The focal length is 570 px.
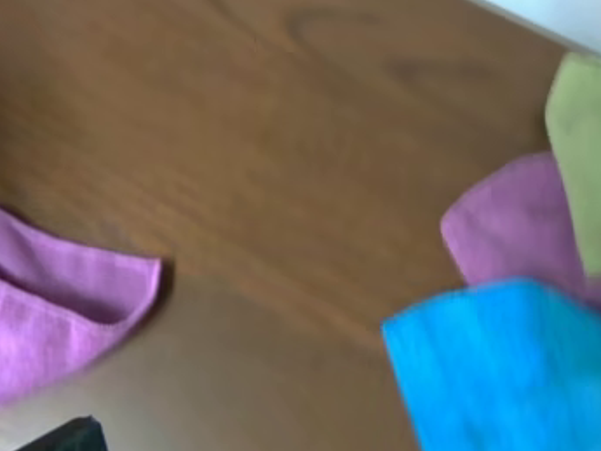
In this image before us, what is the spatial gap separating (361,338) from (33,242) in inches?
10.26

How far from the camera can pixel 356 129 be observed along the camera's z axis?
49.0 cm

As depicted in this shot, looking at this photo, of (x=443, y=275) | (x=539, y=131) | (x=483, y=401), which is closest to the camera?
(x=483, y=401)

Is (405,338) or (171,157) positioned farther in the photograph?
(171,157)

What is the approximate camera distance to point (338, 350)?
0.434 meters

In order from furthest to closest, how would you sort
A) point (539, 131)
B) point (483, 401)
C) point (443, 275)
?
point (539, 131) → point (443, 275) → point (483, 401)

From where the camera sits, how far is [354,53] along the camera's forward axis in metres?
0.512

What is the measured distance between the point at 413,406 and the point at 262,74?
306 mm

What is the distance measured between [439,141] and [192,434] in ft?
1.018

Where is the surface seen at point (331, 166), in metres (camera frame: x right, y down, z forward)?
(0.028, -0.049, 0.479)

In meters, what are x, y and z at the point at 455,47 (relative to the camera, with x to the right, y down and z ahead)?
(0.144, -0.164, 0.518)

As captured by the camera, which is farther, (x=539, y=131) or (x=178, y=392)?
(x=539, y=131)

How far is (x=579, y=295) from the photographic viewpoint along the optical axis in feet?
1.416

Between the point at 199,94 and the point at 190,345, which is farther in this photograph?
the point at 199,94

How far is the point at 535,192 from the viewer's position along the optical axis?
17.94 inches

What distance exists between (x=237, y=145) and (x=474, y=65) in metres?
0.228

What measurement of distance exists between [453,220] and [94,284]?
0.283 metres

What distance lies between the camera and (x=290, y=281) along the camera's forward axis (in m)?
0.449

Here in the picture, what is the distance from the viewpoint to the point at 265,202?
468 millimetres

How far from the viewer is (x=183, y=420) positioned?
417 millimetres

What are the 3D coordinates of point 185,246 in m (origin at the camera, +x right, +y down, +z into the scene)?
(-0.089, 0.017, 0.456)

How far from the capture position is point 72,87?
49.3 cm

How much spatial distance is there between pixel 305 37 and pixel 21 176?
26.2 cm
